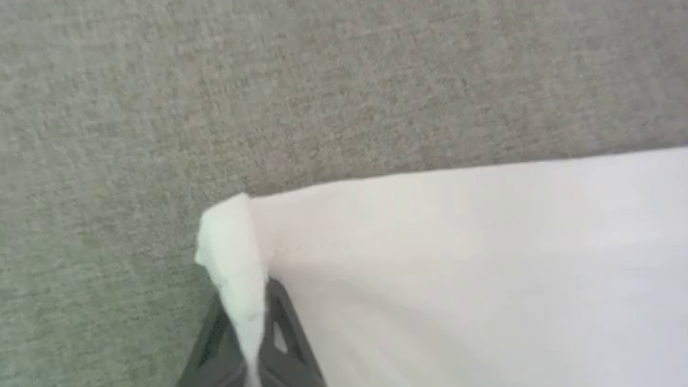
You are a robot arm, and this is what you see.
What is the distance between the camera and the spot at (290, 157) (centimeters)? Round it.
11
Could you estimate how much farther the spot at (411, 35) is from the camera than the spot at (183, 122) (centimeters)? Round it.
2
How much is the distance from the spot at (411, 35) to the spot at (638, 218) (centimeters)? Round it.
7
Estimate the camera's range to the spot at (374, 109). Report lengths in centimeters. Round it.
12
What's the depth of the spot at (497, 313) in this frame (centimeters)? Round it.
11
